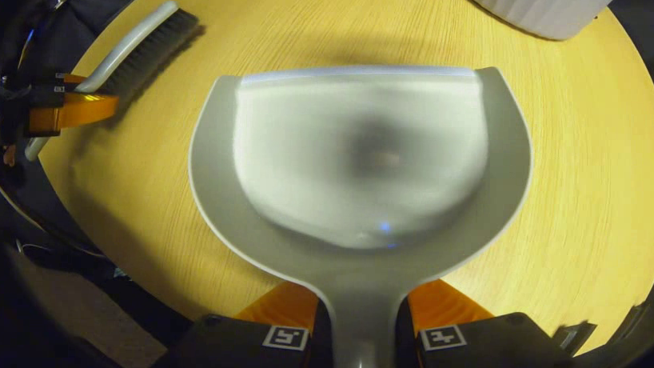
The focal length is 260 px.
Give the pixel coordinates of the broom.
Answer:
[142, 50]

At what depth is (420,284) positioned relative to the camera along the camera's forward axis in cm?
10.5

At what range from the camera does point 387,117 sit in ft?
0.53

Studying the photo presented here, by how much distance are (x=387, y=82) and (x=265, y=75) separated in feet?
0.29

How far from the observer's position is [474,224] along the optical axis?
0.410ft

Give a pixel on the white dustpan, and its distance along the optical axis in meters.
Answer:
[362,162], 0.164 meters

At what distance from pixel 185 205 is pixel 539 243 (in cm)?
29.0

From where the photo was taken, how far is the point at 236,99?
175mm

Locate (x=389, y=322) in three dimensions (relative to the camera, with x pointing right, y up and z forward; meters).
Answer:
(0.023, -0.067, 0.091)

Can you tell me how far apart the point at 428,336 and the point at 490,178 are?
116 millimetres

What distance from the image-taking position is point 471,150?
149 mm

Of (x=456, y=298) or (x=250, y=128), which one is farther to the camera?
(x=250, y=128)

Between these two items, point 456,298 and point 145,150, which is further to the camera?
point 145,150

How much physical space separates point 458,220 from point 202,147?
16.6 centimetres

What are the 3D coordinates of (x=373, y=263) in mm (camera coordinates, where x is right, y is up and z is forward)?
(24, -50, 134)

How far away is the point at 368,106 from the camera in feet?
0.53

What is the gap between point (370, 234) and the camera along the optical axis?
15.6 cm

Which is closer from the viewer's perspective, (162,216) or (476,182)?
(476,182)

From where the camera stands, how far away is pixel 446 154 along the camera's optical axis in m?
0.15
